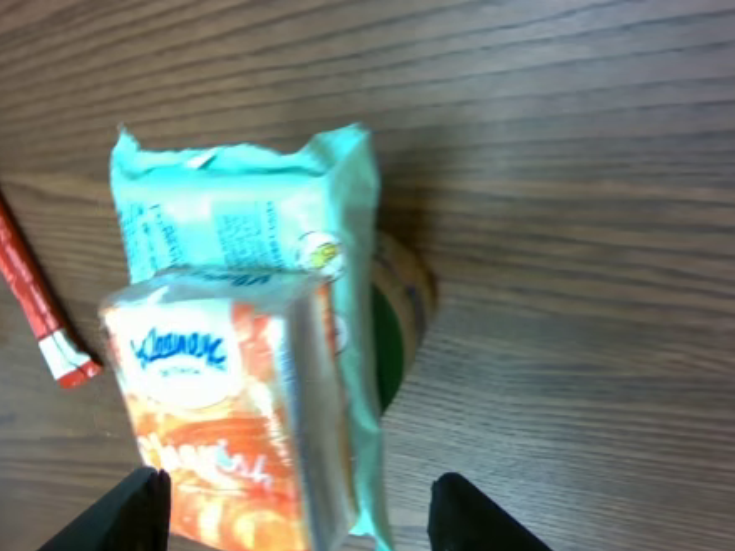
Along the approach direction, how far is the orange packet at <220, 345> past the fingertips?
1.1 in
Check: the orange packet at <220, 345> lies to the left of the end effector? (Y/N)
Y
